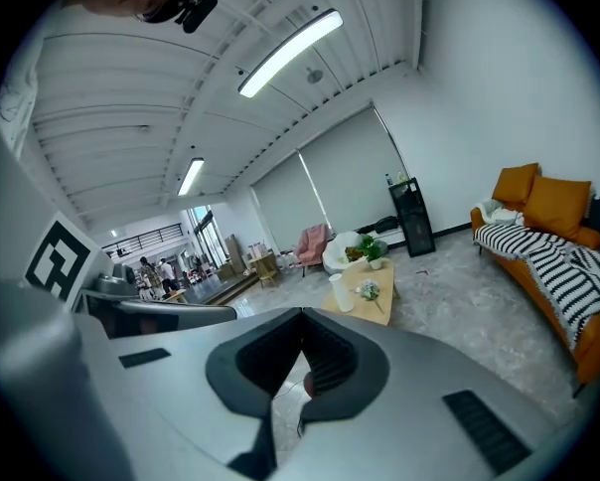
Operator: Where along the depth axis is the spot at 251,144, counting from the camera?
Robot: approx. 2.70m
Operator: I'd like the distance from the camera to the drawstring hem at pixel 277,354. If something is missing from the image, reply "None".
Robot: None
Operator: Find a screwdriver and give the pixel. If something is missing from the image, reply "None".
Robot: None
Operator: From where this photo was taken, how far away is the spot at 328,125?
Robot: approx. 2.38m
